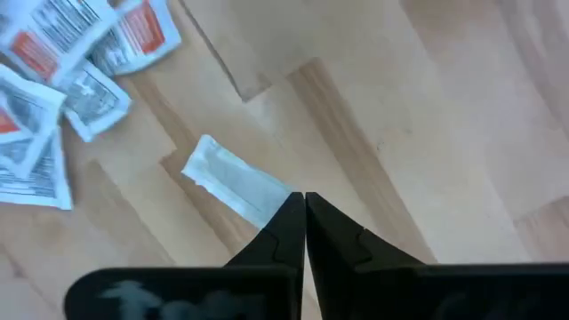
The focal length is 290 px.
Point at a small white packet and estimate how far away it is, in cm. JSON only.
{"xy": [143, 38], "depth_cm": 14.1}
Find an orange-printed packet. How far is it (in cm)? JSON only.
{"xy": [54, 30], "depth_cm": 13.8}
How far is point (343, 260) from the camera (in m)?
0.062
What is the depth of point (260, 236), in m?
0.072
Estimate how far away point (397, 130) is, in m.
0.146
